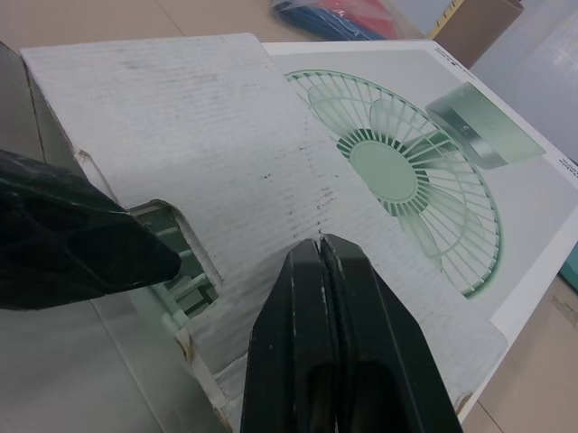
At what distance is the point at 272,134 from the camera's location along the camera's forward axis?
0.12 m

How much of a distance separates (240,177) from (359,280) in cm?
5.3

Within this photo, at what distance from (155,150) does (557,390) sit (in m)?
0.30

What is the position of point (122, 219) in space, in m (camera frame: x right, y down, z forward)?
(-0.037, 0.000, 0.078)

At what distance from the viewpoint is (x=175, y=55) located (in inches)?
4.90

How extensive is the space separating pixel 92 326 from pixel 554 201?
0.23 metres

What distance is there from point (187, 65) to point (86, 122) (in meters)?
0.04

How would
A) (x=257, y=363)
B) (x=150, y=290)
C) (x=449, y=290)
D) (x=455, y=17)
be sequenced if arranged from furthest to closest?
(x=455, y=17), (x=449, y=290), (x=150, y=290), (x=257, y=363)

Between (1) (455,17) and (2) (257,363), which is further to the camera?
(1) (455,17)

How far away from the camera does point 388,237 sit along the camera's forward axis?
0.390ft

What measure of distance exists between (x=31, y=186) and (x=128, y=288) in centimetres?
3.1

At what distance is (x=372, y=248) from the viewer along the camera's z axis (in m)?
0.11

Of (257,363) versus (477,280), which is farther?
(477,280)

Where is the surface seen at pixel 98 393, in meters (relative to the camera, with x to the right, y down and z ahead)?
(-0.074, 0.069, 0.137)

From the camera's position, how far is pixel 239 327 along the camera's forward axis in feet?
0.28

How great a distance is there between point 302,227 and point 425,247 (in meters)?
0.05

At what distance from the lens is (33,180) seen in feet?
0.22

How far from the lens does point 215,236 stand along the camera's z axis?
9.5 cm

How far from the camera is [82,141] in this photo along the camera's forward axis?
0.10 m

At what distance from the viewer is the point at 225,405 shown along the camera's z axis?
7.7 cm

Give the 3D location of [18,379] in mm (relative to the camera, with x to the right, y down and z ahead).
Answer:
(-100, 60, 129)

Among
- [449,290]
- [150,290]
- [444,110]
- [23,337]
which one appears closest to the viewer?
[150,290]

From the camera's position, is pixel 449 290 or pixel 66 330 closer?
pixel 449 290
